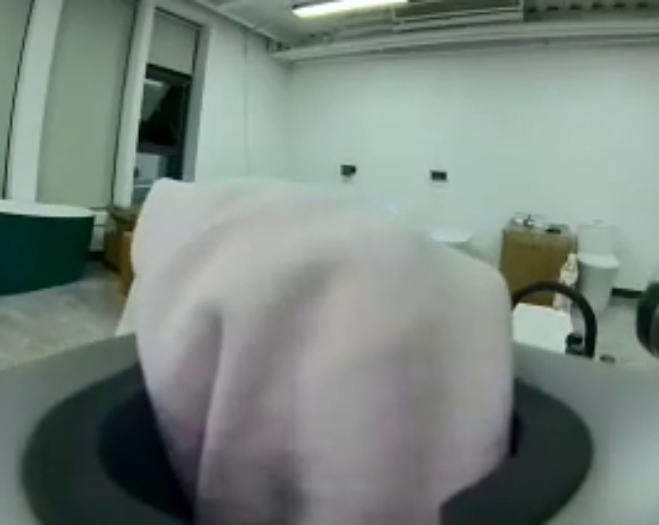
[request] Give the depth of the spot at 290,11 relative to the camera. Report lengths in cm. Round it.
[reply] 360 centimetres.
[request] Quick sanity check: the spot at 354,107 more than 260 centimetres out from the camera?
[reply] Yes.
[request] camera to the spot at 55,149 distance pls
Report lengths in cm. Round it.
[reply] 264 centimetres.
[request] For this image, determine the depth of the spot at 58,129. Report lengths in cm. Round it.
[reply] 260 centimetres.
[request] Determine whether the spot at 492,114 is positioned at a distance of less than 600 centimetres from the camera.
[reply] Yes.
